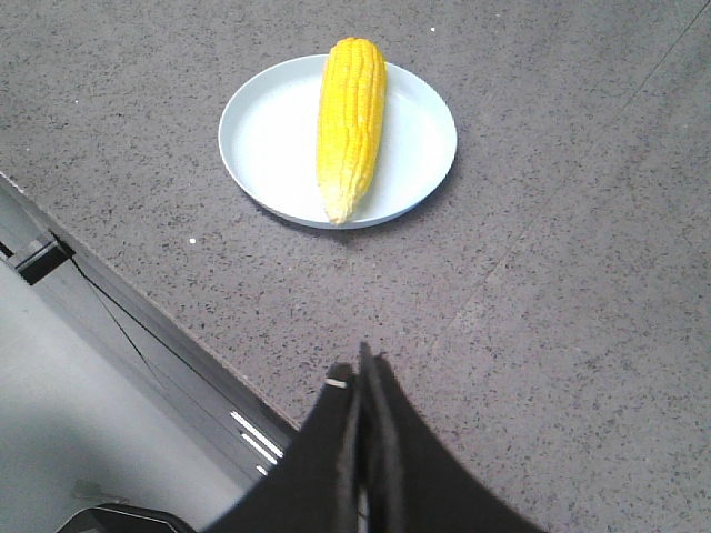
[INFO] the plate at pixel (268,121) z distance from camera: 45 cm
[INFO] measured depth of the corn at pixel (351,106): 40 cm
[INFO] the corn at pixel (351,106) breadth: 5 cm
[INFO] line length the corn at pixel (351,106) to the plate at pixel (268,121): 9 cm
